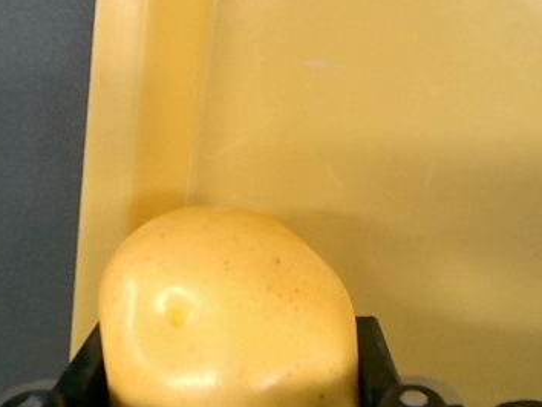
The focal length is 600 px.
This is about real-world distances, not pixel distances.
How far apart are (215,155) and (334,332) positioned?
0.232ft

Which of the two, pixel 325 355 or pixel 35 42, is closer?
pixel 325 355

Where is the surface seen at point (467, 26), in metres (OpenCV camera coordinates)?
(0.056, -0.051, 0.165)

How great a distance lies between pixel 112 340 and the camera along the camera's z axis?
0.129 meters

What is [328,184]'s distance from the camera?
0.180 m

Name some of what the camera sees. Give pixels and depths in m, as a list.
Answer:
- lumpy yellow potato (225, 348): 0.124 m

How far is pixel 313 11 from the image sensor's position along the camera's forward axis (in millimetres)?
167

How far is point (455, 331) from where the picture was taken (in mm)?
188

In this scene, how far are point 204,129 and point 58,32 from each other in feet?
0.180

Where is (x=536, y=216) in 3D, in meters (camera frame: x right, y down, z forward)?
(0.079, 0.004, 0.177)

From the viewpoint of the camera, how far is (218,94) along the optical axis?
6.89 inches

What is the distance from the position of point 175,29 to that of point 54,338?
115 mm

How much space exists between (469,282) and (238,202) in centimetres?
7.5

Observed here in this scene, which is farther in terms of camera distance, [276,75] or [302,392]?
[276,75]

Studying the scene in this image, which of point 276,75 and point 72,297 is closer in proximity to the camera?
point 276,75

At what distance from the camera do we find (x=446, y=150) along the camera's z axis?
174mm

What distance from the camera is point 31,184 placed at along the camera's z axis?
193 mm

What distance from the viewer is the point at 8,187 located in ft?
0.637
